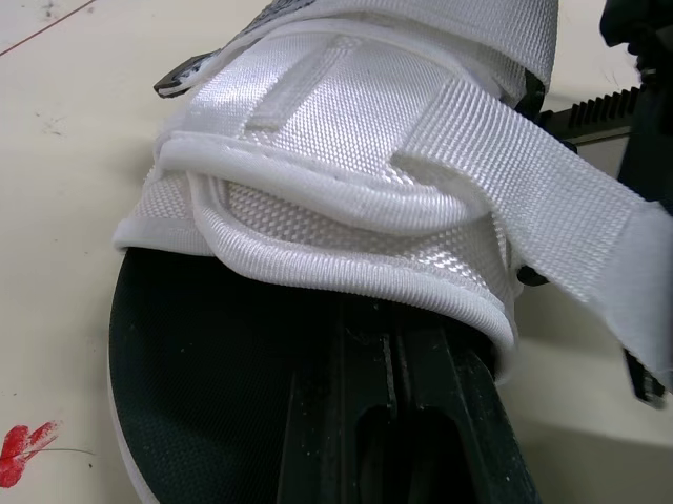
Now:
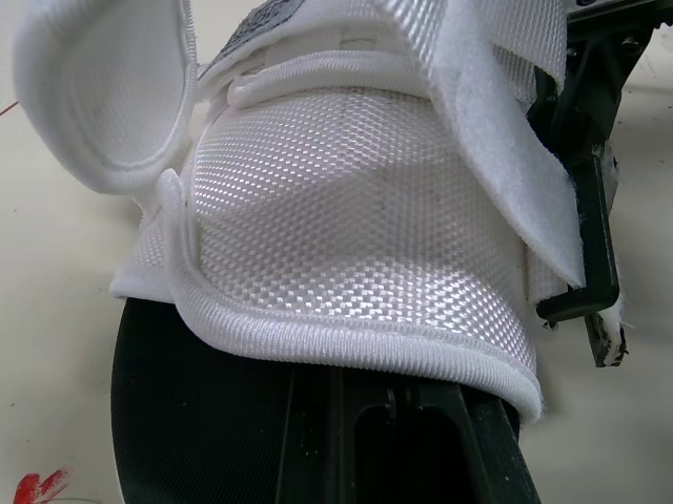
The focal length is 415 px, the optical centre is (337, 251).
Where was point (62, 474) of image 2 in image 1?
[52, 426]
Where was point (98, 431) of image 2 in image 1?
[88, 387]
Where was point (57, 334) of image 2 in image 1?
[47, 294]
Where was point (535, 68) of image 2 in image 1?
[527, 72]
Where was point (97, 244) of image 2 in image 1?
[89, 210]
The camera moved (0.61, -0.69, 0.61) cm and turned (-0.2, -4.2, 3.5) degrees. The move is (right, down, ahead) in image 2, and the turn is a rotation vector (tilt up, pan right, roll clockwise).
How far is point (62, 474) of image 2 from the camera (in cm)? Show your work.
In image 1: (52, 426)
Lens distortion: small
Corrected for the turn = (52, 426) rotated by (0.2, 4.2, -3.5) degrees = (105, 432)
Disparity in x = 105 - 62 = 43 px
Pixels from centre = 105 - 337 = -232 px
Depth = (focal length * move right - pixels from centre * move ahead) / disparity = (415 * 0.61 - (-232) * 0.61) / 43 = (253.15 - (-141.52)) / 43 = 394.67 / 43 = 9.2 cm
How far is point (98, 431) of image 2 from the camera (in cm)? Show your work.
In image 1: (88, 387)
Lens distortion: small
Corrected for the turn = (88, 387) rotated by (0.2, 4.2, -3.5) degrees = (136, 394)
Disparity in x = 136 - 98 = 38 px
Pixels from centre = 136 - 337 = -201 px
Depth = (focal length * move right - pixels from centre * move ahead) / disparity = (415 * 0.61 - (-201) * 0.61) / 38 = (253.15 - (-122.61)) / 38 = 375.76 / 38 = 9.9 cm
